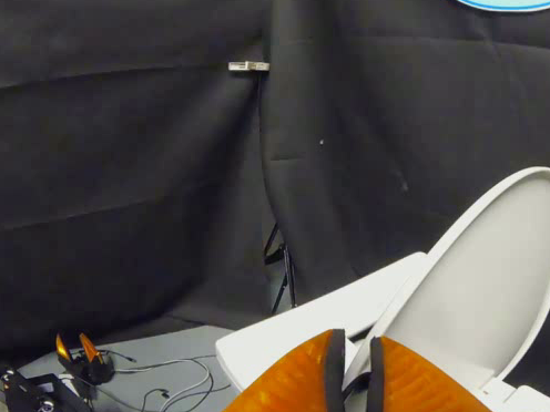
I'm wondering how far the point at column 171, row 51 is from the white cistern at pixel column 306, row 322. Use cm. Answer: 80.8 cm
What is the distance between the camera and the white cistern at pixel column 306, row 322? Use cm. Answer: 43.3 cm
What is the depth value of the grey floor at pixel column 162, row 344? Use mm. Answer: 1255 mm
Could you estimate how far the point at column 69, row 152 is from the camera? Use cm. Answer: 82.2 cm
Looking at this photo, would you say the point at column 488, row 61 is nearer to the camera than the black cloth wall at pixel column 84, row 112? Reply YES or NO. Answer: YES
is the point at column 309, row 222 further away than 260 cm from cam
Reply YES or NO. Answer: NO
